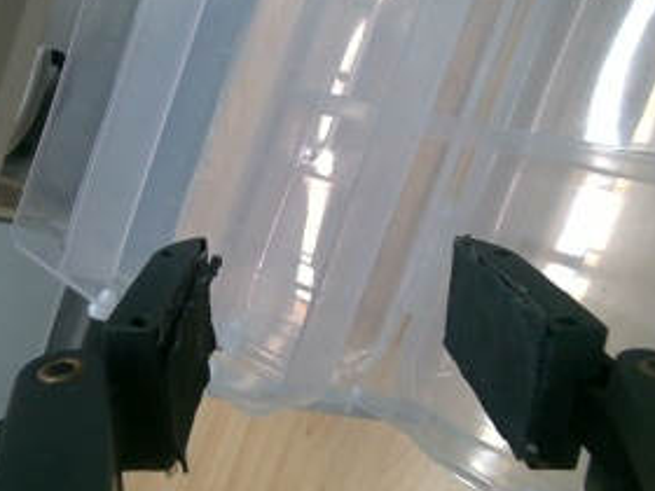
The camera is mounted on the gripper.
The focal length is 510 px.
Of the spot at [403, 263] and the spot at [22, 333], the shallower in depth is the spot at [403, 263].
The spot at [553, 454] lies at roughly 8.1 centimeters from the camera.
Relative to the camera, the spot at [326, 118] sits at a depth of 36.5 centimeters.
